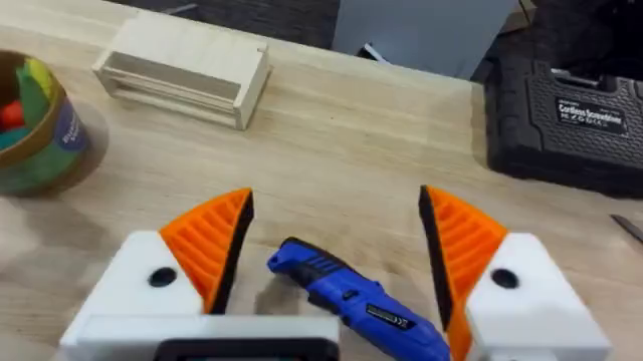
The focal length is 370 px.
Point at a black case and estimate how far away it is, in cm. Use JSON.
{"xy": [566, 124], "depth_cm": 46.3}
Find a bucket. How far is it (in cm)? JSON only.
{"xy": [43, 156], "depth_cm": 36.9}
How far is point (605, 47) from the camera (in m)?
1.899
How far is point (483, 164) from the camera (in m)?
0.497
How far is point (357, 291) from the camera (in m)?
0.326
